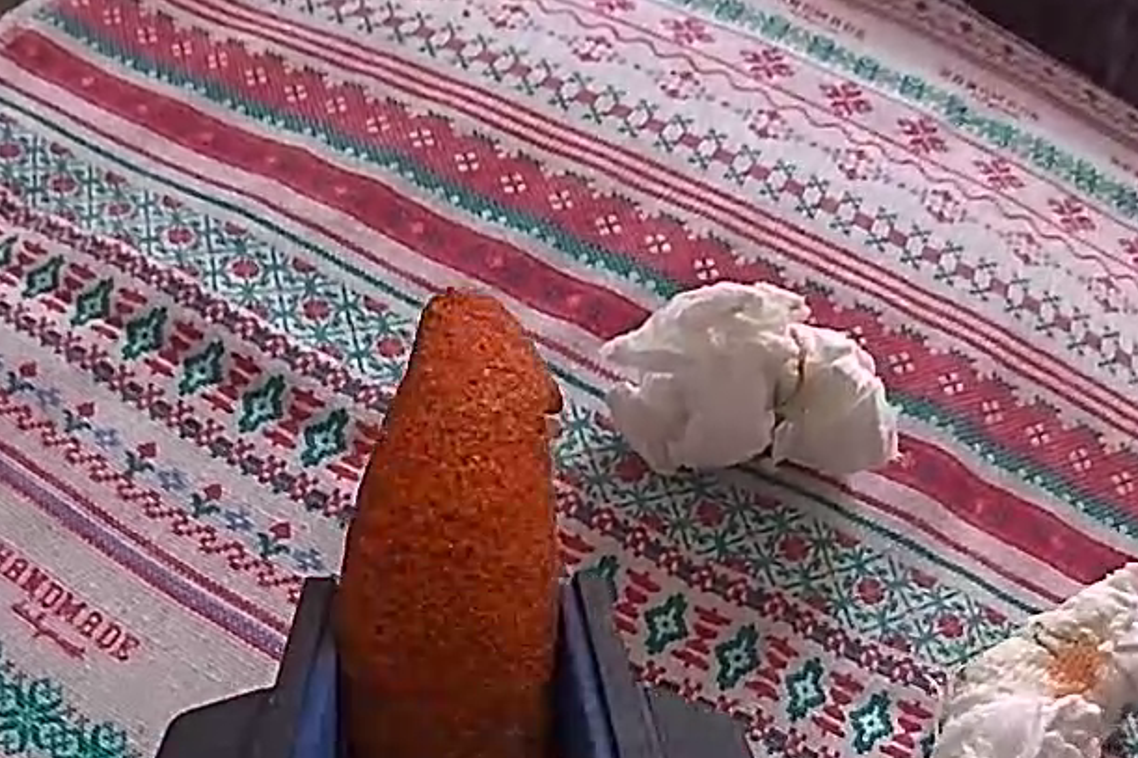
If a scanner moves across this frame right to left, which of the orange peel or the clean tissue @ (749, 380) gets scanned earlier?
(a) the orange peel (b) the clean tissue
=> b
If a gripper meant to grasp the rightmost of the clean tissue @ (749, 380) or the orange peel in the image slipped onto the other one, which did it end up grasping?
(a) the clean tissue (b) the orange peel
=> b
A rope from the camera is just long enough to reach the orange peel. Would it reach the orange-stained tissue @ (1038, 716) too?
(a) no (b) yes
=> a
Moving straight from the camera at a steady speed, which of the orange-stained tissue @ (1038, 716) or the orange peel would be reached sooner?
(a) the orange-stained tissue (b) the orange peel
=> b
If an object at the centre and the orange-stained tissue @ (1038, 716) were listed from left to right, would the orange-stained tissue @ (1038, 716) be listed after or before the centre object?
(a) after (b) before
=> a
